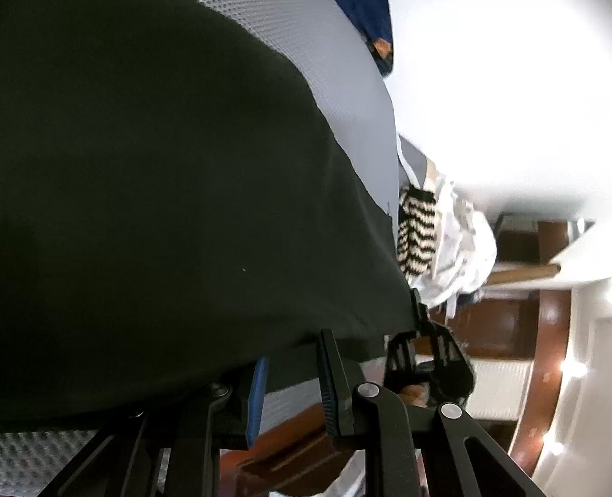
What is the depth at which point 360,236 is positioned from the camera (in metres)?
0.225

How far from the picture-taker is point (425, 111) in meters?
0.662

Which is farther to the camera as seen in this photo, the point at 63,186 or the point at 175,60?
the point at 175,60

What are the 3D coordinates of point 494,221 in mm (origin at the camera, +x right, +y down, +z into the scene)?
(996, -158, 1200)

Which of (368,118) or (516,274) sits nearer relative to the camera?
(368,118)

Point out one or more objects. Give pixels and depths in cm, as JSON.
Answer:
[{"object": "black-and-cream zigzag knit", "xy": [416, 235], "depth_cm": 71.7}, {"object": "grey textured cushion", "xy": [335, 73], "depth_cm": 27.4}]

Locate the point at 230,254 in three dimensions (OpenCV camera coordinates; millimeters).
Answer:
(-33, 2, 117)

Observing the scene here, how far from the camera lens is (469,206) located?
1016mm

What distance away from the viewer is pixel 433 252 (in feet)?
2.810

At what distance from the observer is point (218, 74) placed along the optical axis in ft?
0.352

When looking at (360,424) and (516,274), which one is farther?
(516,274)

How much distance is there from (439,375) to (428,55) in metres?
0.639

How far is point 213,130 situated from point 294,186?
0.200 ft

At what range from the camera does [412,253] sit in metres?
0.710

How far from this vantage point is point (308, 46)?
22.0 centimetres

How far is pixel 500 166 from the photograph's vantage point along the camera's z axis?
79.6cm

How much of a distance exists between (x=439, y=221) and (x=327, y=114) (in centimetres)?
80.6

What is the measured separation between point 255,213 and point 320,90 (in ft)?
0.595
